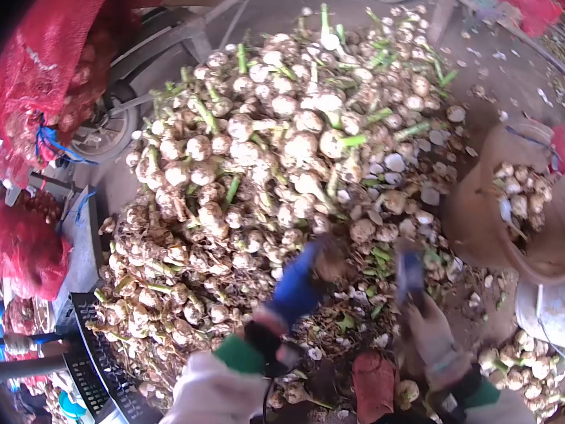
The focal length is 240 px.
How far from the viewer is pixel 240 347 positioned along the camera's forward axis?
0.302 metres

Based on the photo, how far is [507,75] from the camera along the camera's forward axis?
55.0 cm

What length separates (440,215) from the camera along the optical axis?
497 mm

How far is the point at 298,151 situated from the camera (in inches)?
18.17

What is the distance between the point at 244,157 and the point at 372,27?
716 mm

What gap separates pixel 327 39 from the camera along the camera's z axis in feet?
1.765

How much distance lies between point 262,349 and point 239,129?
37.6cm

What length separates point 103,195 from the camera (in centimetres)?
81.5

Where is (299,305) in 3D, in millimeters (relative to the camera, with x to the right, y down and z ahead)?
(22, 143, 350)

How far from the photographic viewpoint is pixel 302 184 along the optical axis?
50.8cm

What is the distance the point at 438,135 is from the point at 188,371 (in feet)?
2.544

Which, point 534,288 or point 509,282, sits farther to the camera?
point 509,282

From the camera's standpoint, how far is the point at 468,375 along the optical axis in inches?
8.26

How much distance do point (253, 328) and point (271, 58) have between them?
58.2 centimetres

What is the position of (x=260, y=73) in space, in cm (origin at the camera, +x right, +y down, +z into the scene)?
(-6.8, -33.1, 51.8)

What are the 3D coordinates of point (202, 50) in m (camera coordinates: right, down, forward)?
(-0.245, -0.445, 0.540)

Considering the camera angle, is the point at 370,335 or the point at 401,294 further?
the point at 370,335

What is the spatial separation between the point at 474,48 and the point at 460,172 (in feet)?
2.352

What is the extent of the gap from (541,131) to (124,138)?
4.069ft

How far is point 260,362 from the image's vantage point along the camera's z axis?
0.986 ft

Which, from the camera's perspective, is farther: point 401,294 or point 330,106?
point 330,106
